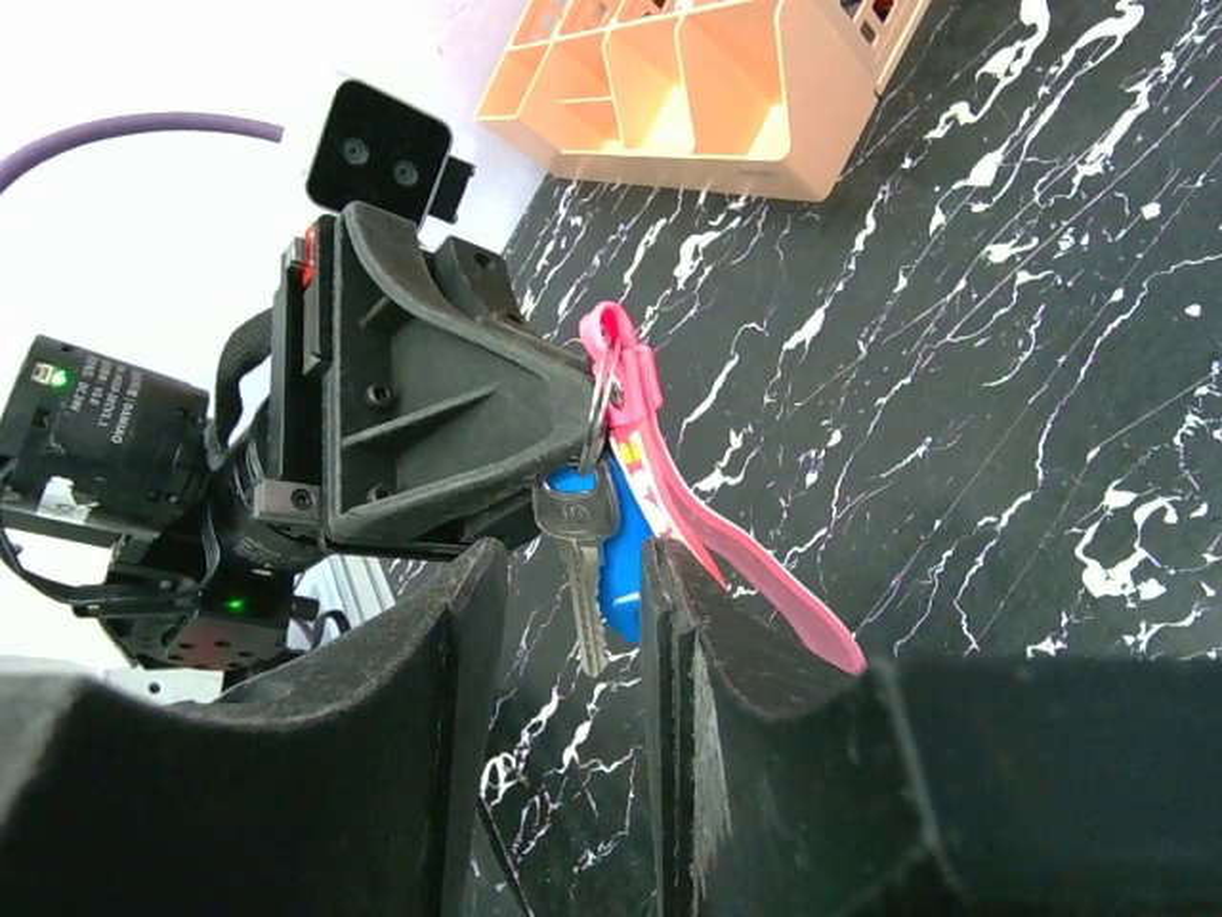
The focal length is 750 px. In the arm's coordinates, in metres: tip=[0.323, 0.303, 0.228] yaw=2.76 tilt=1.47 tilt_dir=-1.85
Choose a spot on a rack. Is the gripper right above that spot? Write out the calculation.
Rack: at (736, 96)
Spot straight below the gripper: (993, 712)
Error right in the image ≈ -0.036 m
Error up in the image ≈ 0.366 m
Image right, in the arm's axes = (cos(yaw), sin(yaw)) = (cos(2.76), sin(2.76)) = (-0.928, 0.372)
Image up, in the arm's axes = (-sin(yaw), cos(yaw)) = (-0.372, -0.928)
Move = error right × image right + error up × image up = -0.036 × (-0.928, 0.372) + 0.366 × (-0.372, -0.928) = (-0.103, -0.353) m
Target = tip + move = (0.323, 0.303) + (-0.103, -0.353) = (0.220, -0.050) m
Length of the move = √((-0.103)² + (-0.353)²) = 0.368 m
Lined up (within 0.02 m)? 0.368 ≥ 0.02, so no
